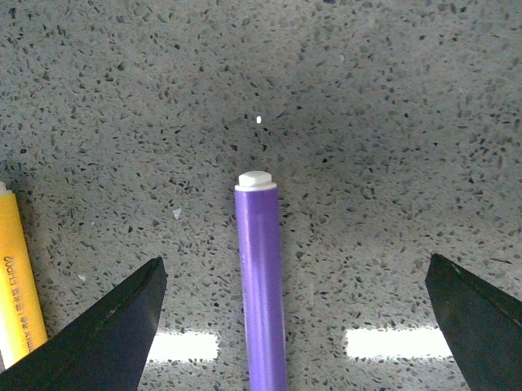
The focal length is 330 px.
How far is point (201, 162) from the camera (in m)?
0.128
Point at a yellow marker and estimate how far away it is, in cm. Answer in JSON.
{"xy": [18, 281], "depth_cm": 13.0}
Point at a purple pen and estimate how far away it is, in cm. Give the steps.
Pixel: (261, 278)
Edge pixels: (241, 282), (281, 280)
Apparent span = √((281 - 241)² + (282 - 280)²) = 40 px
Real span ≈ 1.5 cm
Depth = focal length · real span / apparent span = 330 · 1.5 / 40 = 12.4 cm
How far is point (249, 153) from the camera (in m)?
0.127
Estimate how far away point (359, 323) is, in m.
0.134
